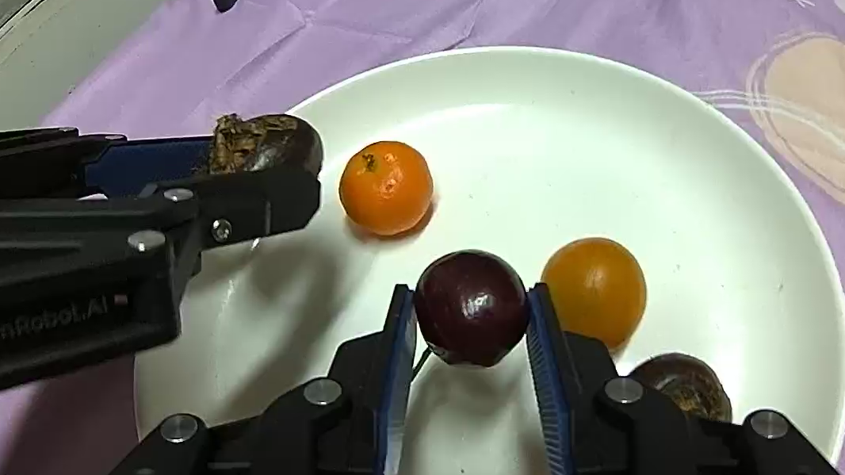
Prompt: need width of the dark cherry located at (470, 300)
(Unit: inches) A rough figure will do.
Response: 1

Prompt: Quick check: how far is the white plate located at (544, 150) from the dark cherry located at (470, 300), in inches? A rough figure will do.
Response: 5

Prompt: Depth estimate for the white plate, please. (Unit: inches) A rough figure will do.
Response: 8

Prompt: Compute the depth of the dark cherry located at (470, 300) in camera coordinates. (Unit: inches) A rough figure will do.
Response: 4

